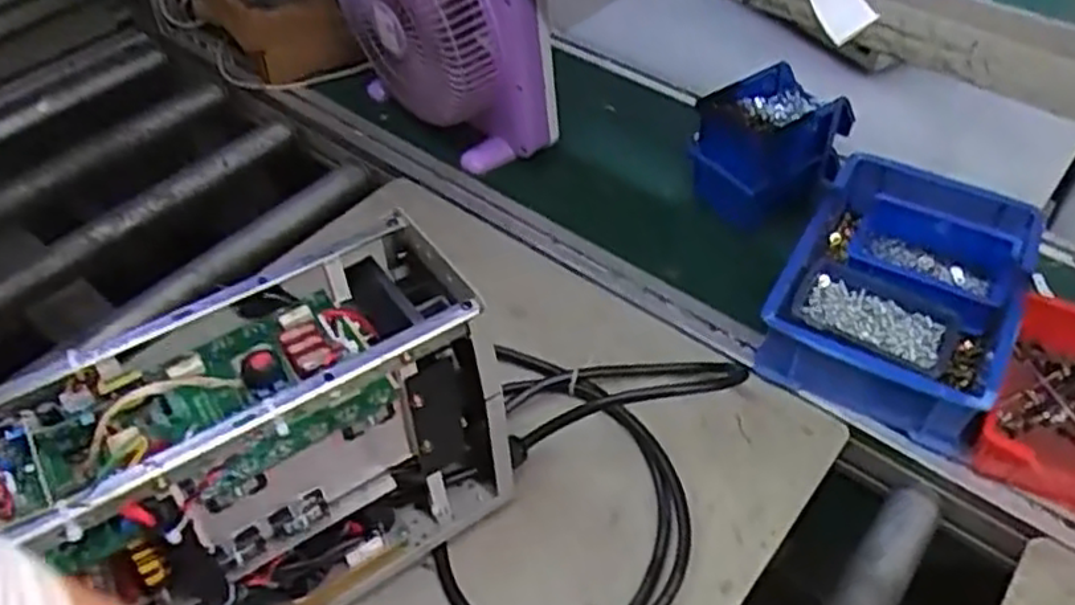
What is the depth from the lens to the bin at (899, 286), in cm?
86.6
